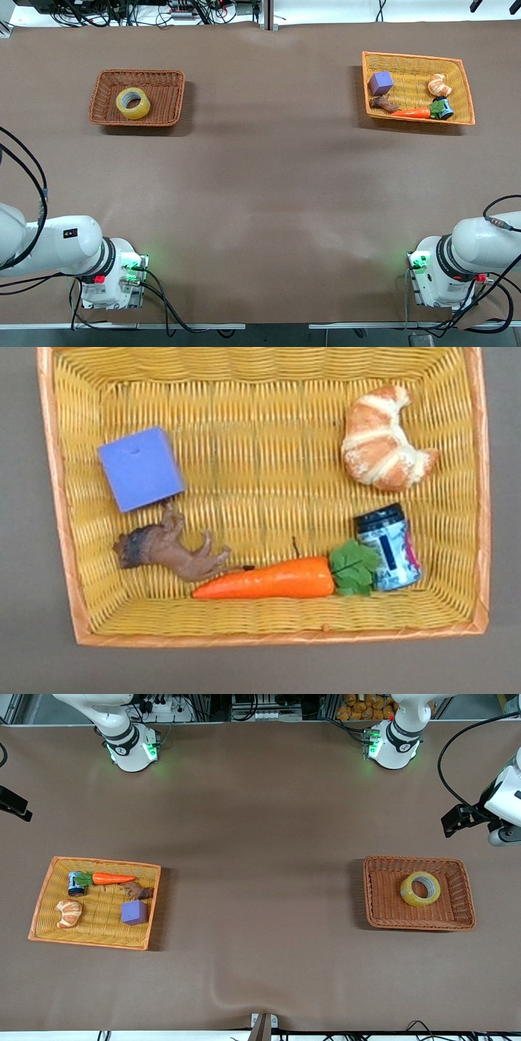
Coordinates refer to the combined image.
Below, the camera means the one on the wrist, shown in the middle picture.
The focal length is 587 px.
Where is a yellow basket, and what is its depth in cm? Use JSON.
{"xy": [67, 493], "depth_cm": 53.1}
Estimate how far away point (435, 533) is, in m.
0.589
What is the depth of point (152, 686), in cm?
62.2
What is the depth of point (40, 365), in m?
0.508
